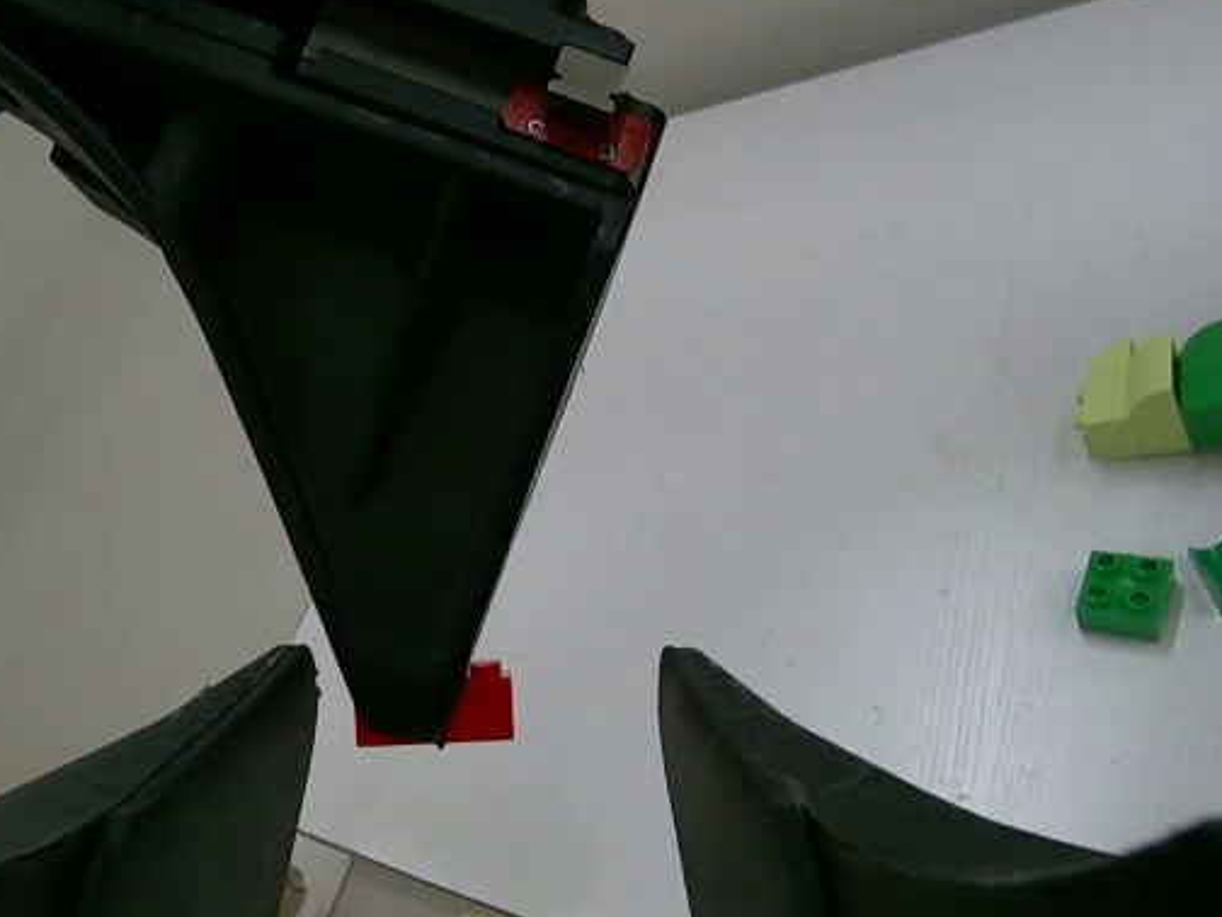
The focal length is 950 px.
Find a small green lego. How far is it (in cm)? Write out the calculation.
Location: (1126, 593)
Opposite edges: (1119, 633), (1130, 556)
Span in the image = sqrt((1130 - 1119)**2 + (633 - 556)**2) = 78 px
True span ~ 3.4 cm
Depth = focal length * true span / span in the image = 950 * 3.4 / 78 = 41.4 cm
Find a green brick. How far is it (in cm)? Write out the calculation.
Location: (1213, 423)
Opposite edges: (1202, 330), (1213, 448)
Span in the image = sqrt((1213 - 1202)**2 + (448 - 330)**2) = 119 px
True span ~ 5.4 cm
Depth = focal length * true span / span in the image = 950 * 5.4 / 119 = 43.1 cm
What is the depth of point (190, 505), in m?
0.646
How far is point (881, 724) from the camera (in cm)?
45.5
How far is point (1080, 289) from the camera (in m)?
0.516
